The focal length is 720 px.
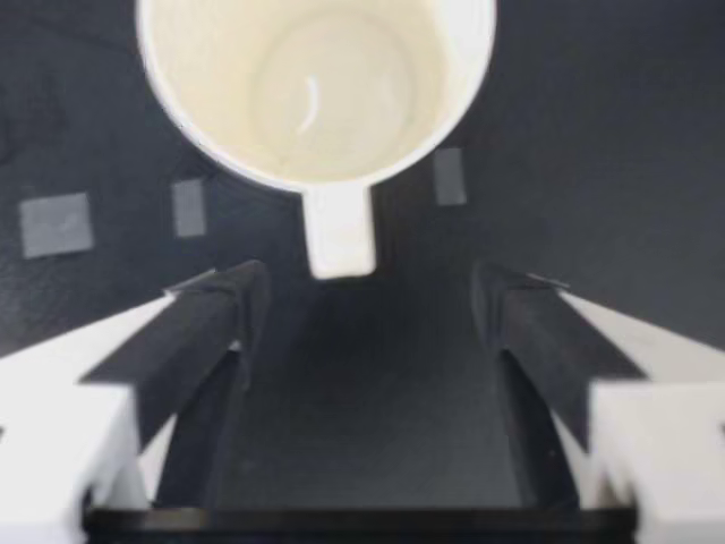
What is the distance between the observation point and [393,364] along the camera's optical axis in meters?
0.251

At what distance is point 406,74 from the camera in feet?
0.804

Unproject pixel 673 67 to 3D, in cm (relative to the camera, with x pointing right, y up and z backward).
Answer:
(10.8, 7.4, -24.7)

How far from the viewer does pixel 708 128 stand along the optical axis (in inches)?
9.75

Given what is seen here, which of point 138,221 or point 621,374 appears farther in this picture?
point 138,221

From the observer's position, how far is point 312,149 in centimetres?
24.8

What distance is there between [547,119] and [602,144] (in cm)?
2.1

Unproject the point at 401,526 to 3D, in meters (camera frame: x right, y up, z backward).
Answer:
(0.004, -0.021, -0.061)

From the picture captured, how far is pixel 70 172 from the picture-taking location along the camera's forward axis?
9.74 inches

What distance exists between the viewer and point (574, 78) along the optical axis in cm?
24.7

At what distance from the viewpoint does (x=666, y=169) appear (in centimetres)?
24.8

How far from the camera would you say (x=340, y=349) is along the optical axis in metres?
0.250

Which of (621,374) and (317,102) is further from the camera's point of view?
(317,102)

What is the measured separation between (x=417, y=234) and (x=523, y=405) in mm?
149

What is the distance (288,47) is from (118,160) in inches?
2.75

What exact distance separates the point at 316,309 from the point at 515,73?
0.106m

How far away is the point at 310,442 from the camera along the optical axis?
0.826 feet

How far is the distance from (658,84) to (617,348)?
20.1 cm

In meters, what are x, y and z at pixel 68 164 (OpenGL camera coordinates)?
(-0.100, 0.040, -0.247)

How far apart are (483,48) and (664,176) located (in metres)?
0.113
